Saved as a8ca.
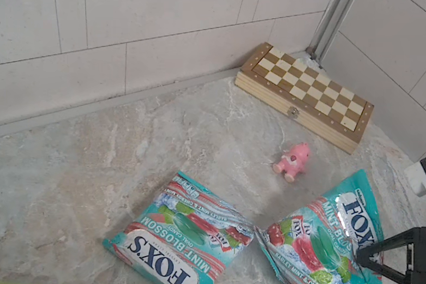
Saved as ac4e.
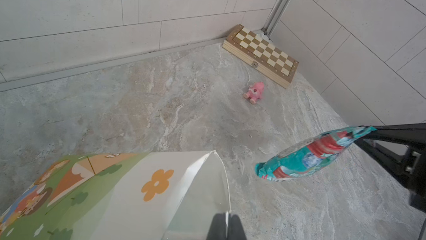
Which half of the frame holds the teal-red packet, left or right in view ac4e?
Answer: right
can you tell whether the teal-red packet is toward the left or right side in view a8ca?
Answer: right
